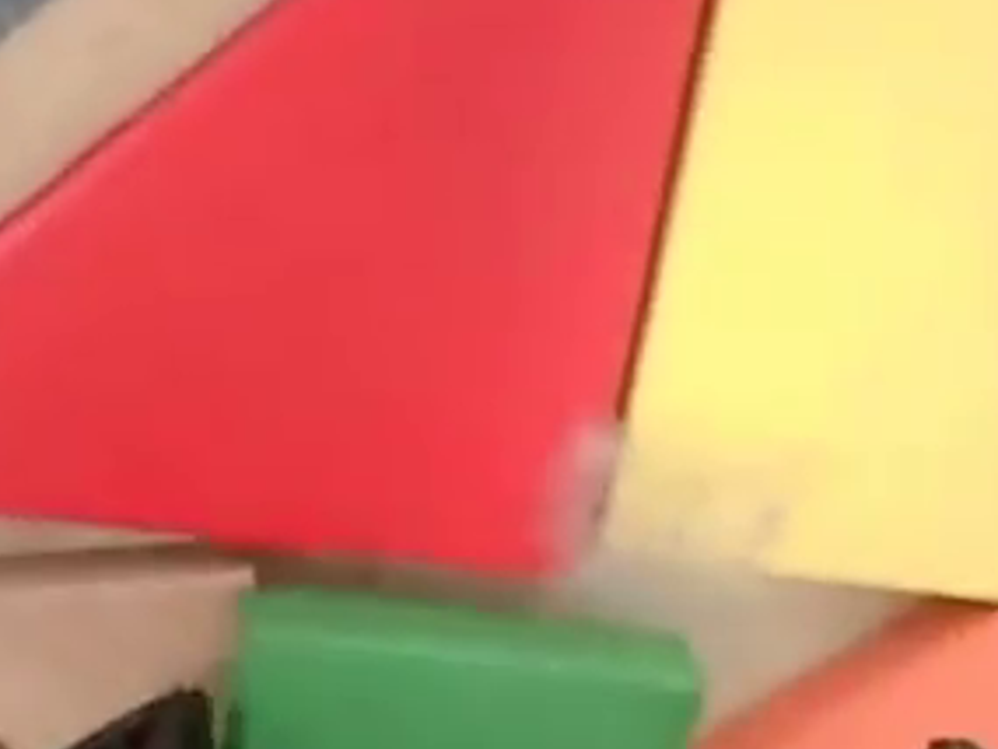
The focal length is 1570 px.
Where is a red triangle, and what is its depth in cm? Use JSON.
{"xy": [316, 309], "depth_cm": 11.8}
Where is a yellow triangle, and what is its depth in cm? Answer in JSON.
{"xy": [947, 362], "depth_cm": 12.4}
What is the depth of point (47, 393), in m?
0.119
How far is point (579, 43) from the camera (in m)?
0.113
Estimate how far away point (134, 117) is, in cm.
11.4
